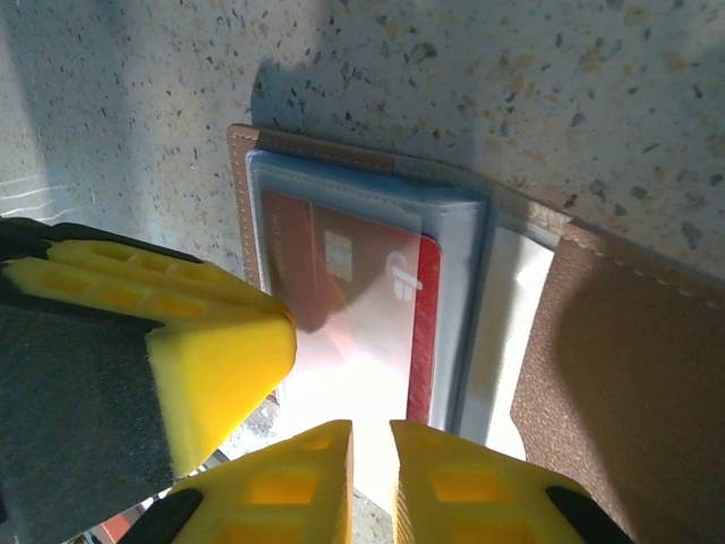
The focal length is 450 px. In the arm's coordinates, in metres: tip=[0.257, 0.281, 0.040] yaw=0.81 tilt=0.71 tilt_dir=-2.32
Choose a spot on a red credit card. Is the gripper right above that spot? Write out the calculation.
Red credit card: at (356, 278)
Where the gripper would land: (418, 397)
Gap right in the picture ≈ -0.018 m
Gap up in the picture ≈ 0.025 m
Picture right, in the arm's axes = (cos(yaw), sin(yaw)) = (cos(0.81), sin(0.81)) = (0.689, 0.724)
Picture up, in the arm's axes = (-sin(yaw), cos(yaw)) = (-0.724, 0.689)
Move = gap right × picture right + gap up × picture up = -0.018 × (0.689, 0.724) + 0.025 × (-0.724, 0.689) = (-0.031, 0.004) m
Target = tip + move = (0.257, 0.281) + (-0.031, 0.004) = (0.226, 0.285) m
Length of the move = √((-0.031)² + 0.004²) = 0.031 m
Lined up (within 0.02 m)? 0.031 ≥ 0.02, so no
